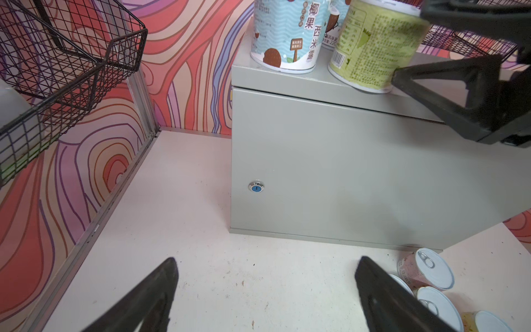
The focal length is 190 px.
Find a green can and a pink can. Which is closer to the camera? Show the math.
Green can: at (384, 30), depth ≈ 15.6 cm
Pink can: at (423, 269), depth ≈ 38.2 cm
Comparison: 15.6 < 38.2
Closer: green can
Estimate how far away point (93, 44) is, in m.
0.403
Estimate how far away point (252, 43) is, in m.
0.190
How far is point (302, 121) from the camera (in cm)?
22.0
